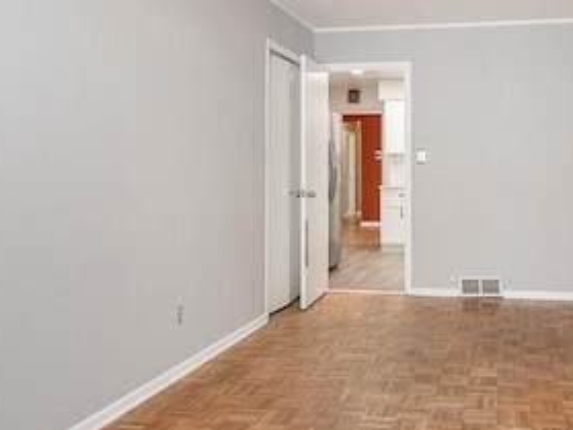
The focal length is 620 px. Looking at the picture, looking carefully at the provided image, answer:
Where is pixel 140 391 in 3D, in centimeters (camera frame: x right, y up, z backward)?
(-71, -89, -345)

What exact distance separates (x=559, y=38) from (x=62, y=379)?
15.7 ft

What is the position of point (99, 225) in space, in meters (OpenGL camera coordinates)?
(-0.83, -0.04, -3.10)

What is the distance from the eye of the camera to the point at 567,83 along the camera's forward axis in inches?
209

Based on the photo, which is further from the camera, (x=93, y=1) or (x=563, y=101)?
(x=563, y=101)

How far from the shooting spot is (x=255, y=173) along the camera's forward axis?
15.7 ft

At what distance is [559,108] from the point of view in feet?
17.6

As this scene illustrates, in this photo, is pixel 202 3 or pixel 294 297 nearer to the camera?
pixel 202 3

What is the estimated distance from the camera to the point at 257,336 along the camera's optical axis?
4.68m

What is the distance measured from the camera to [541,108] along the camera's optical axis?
17.8 feet

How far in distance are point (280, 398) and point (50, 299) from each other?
1.27 m

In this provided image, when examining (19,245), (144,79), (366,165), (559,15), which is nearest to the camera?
(19,245)

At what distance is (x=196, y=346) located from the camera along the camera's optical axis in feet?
13.1

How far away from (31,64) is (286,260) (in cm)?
320

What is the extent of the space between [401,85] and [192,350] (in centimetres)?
601

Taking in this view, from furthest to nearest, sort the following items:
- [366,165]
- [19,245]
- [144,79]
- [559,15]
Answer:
[366,165] → [559,15] → [144,79] → [19,245]

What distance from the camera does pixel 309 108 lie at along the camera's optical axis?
544 cm

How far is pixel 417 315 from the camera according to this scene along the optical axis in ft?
16.9

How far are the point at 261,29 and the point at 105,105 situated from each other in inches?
82.5

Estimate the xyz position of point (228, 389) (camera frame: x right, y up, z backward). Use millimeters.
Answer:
(-281, -941, -3580)

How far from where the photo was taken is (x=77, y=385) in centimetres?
299

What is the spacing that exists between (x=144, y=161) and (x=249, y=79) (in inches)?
58.9

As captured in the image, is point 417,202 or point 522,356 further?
point 417,202
